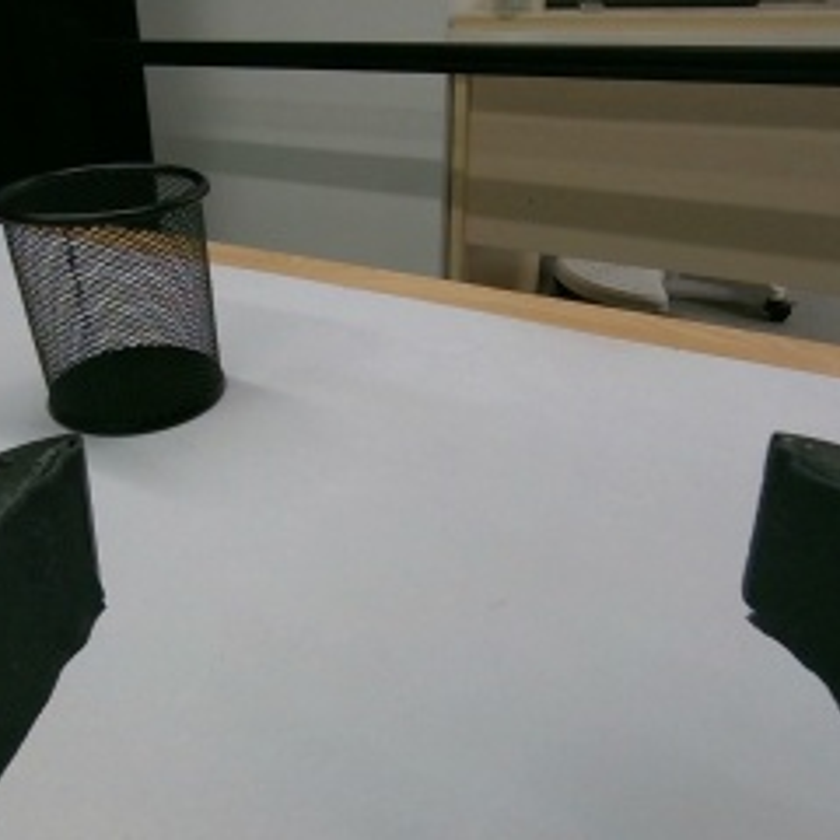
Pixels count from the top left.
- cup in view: Y
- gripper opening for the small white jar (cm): not in view
